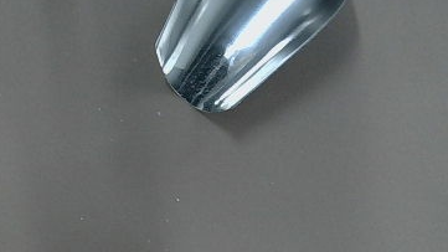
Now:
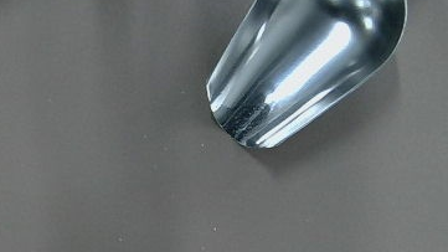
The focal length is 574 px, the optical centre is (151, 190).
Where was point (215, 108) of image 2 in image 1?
[167, 71]
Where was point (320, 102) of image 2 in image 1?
[276, 57]
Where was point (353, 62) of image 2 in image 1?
[307, 11]
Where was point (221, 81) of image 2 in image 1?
[172, 42]
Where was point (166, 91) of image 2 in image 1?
[118, 59]
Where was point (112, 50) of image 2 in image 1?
[58, 20]
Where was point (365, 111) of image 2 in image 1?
[325, 62]
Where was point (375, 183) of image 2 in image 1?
[340, 137]
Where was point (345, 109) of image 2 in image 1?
[303, 61]
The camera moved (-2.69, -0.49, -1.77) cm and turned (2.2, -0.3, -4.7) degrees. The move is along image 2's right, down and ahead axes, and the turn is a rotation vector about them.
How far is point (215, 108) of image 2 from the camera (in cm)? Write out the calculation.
Match in image 1: (167, 71)
Lens distortion: small
With the camera's turn undone = (167, 71) rotated by (-2.2, 0.3, 4.7) degrees = (179, 96)
Disparity in x = 179 - 215 = -36 px
Pixels from centre = 179 - 151 = 28 px
Depth = (focal length · move right - pixels from centre · move ahead) / disparity = (574 · (-2.69) - 28 · (-1.77)) / (-36) = (-1544.06 - (-49.56)) / (-36) = -1494.5 / (-36) = 41.5 cm
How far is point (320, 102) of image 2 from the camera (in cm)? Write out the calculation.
Match in image 1: (276, 57)
Lens distortion: small
With the camera's turn undone = (276, 57) rotated by (-2.2, 0.3, 4.7) degrees = (288, 91)
Disparity in x = 288 - 320 = -32 px
Pixels from centre = 288 - 151 = 137 px
Depth = (focal length · move right - pixels from centre · move ahead) / disparity = (574 · (-2.69) - 137 · (-1.77)) / (-32) = (-1544.06 - (-242.49)) / (-32) = -1301.57 / (-32) = 40.7 cm
